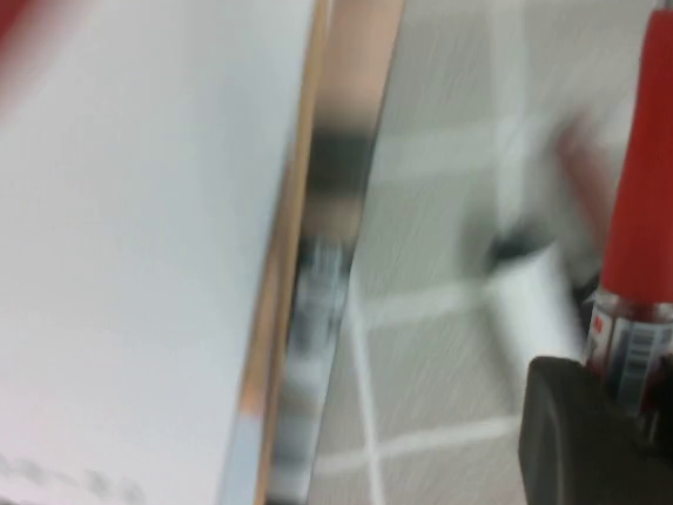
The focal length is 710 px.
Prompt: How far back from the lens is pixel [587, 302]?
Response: Approximately 205 mm

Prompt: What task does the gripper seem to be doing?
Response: picking up or holding a marker

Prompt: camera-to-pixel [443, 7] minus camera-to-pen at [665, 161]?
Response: Approximately 109 mm

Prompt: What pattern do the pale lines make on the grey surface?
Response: a grid of squares

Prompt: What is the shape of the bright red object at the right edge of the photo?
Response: a long, thin cylinder

